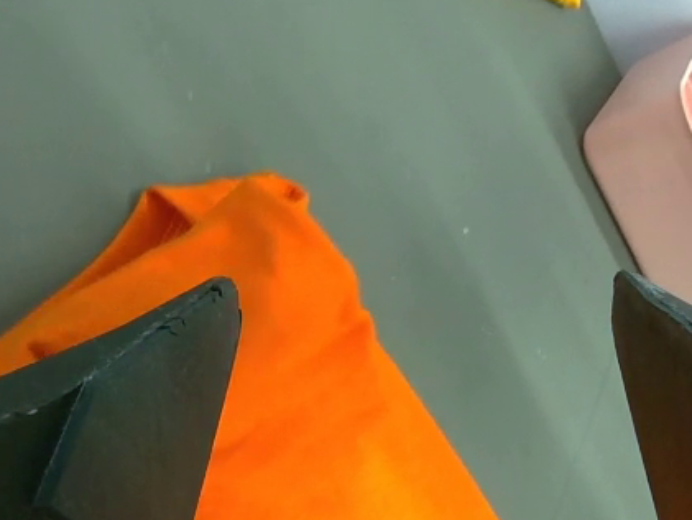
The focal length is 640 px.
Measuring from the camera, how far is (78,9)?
0.213m

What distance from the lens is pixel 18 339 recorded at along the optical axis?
0.152 m

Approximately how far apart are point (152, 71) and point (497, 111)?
0.232 meters

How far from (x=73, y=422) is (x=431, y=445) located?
0.153m

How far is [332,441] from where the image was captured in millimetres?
200

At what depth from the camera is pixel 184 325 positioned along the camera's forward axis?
12.2 centimetres

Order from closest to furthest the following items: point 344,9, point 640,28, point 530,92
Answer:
point 344,9, point 530,92, point 640,28

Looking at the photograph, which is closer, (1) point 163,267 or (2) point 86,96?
(1) point 163,267

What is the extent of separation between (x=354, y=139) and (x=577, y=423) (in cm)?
21.5

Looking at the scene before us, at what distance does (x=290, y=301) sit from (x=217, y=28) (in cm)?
12.2

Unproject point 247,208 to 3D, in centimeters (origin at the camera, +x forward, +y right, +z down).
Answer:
(19.3, -2.9, -1.6)

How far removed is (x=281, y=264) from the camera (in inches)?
7.54

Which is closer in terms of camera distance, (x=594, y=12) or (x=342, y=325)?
(x=342, y=325)

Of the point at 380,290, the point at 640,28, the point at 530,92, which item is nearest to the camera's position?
the point at 380,290

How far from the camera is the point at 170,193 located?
0.212 meters

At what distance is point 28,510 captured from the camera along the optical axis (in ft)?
0.259

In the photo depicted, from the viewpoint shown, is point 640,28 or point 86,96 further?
point 640,28

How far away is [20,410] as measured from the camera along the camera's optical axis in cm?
8.0

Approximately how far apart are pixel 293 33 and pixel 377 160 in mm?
68

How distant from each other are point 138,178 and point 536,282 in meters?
0.245

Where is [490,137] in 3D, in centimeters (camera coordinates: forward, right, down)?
(37.7, 8.7, -7.4)

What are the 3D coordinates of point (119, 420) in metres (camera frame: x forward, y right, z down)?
(0.099, -0.032, 0.023)

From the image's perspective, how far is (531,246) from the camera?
1.248 ft
